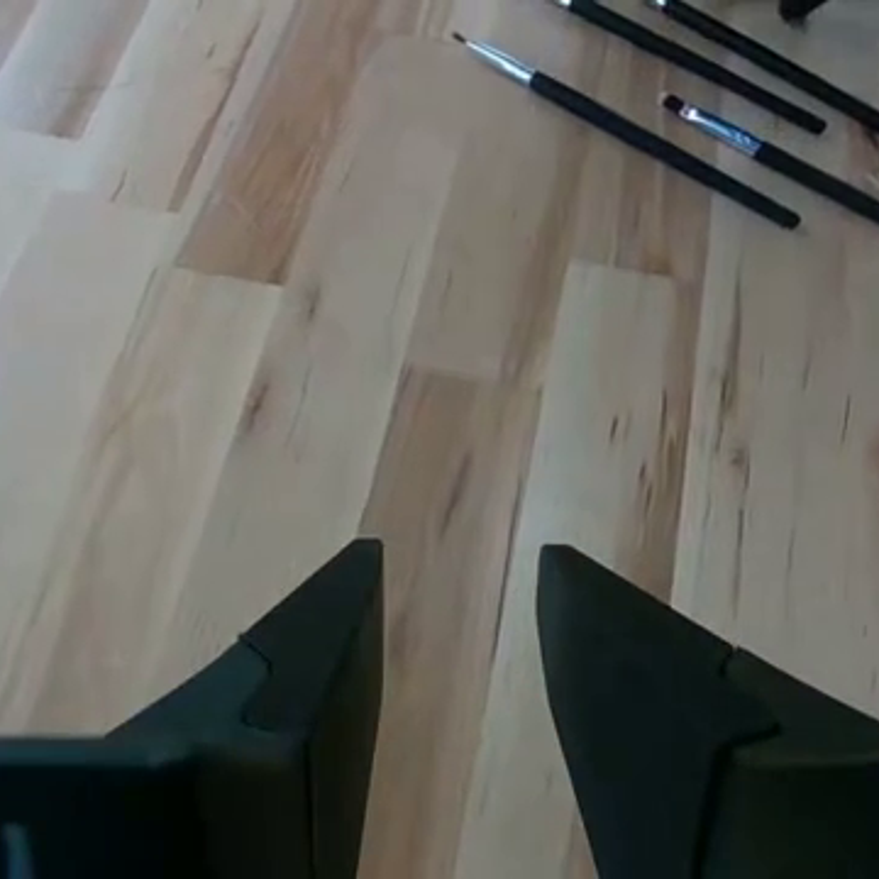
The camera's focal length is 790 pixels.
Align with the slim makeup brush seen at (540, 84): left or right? My answer: right.
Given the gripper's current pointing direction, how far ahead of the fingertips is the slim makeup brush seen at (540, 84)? Approx. 218mm.
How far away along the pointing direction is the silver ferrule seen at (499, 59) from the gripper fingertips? Approx. 227mm.
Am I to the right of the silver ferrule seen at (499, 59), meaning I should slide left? no
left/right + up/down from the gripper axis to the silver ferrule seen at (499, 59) Go 25mm to the right and 91mm up.
